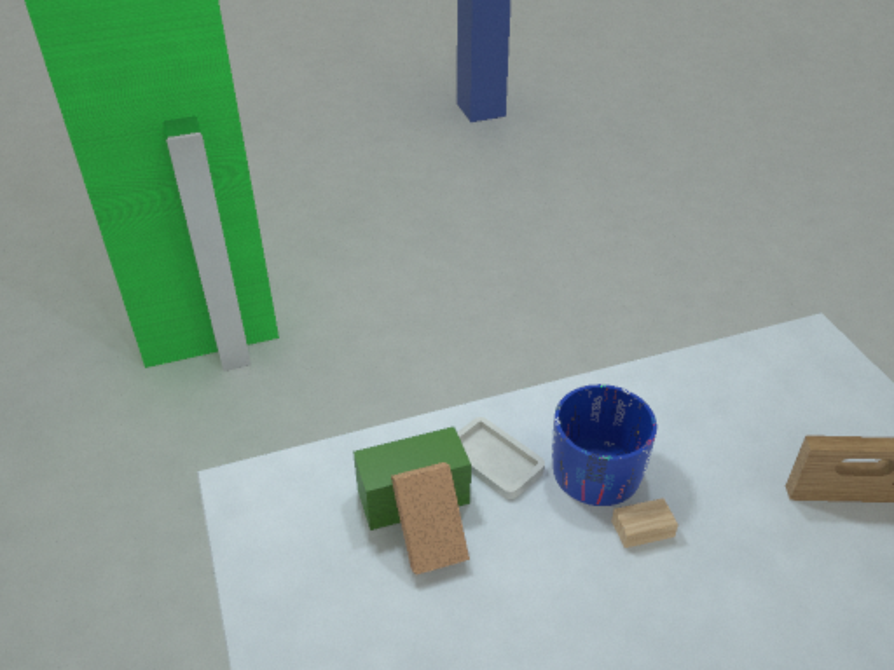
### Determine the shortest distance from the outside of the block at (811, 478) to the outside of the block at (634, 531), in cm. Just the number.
14.7

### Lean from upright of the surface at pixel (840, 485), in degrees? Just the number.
0

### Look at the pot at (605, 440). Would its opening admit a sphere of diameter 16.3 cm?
Nope

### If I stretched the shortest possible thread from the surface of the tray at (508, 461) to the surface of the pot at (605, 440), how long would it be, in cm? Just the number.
0.9

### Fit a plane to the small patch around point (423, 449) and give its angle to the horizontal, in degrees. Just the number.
0

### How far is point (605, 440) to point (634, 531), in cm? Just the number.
14.7

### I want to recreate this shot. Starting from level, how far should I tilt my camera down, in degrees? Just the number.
42

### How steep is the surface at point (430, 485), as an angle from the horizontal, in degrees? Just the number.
49

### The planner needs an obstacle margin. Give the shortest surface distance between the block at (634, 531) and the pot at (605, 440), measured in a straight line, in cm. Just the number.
1.7

